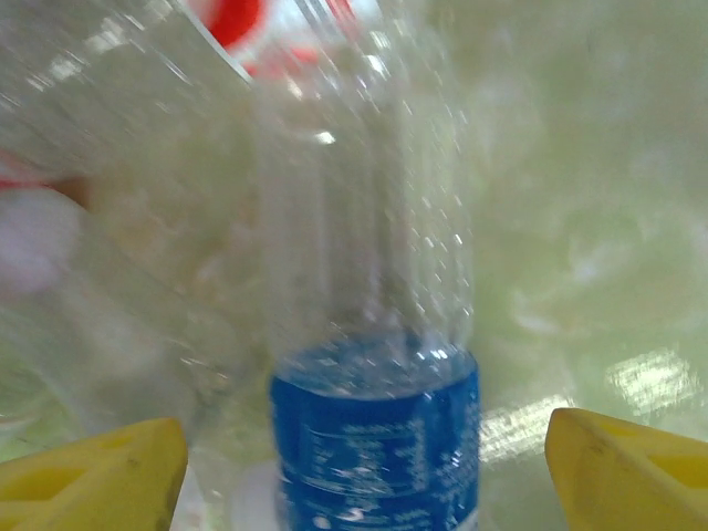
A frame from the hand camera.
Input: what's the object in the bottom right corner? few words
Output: yellow gripper finger
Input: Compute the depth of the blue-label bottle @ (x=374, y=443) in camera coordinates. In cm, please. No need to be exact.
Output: About 11 centimetres.
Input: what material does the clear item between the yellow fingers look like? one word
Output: plastic
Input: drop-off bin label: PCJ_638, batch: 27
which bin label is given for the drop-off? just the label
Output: PCJ_638
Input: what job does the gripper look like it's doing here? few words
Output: picking up bottles
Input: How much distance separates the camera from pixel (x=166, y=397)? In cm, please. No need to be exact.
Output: Its depth is about 21 centimetres.
